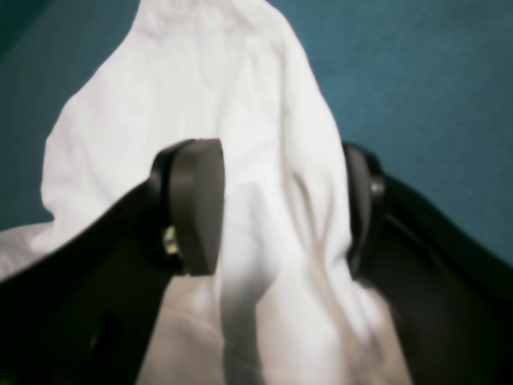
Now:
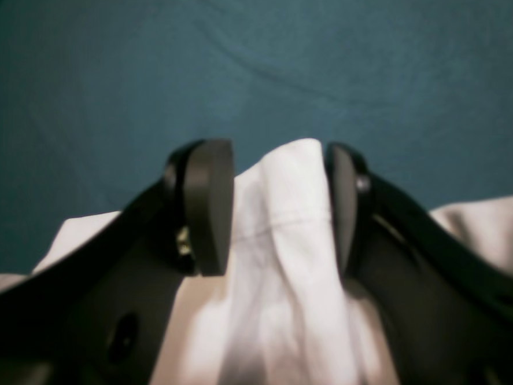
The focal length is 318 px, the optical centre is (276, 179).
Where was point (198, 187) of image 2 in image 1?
moved
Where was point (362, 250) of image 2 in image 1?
on the gripper
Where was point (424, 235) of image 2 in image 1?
on the gripper
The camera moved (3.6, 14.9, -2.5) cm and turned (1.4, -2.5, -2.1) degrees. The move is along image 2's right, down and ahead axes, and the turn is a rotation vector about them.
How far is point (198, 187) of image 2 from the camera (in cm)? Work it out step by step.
Same point in image 1: it moved, so can't triangulate
Estimated depth: about 8.3 cm
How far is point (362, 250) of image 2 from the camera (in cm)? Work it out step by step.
Same point in image 1: it moves with the camera, so can't triangulate
Estimated depth: about 8.8 cm
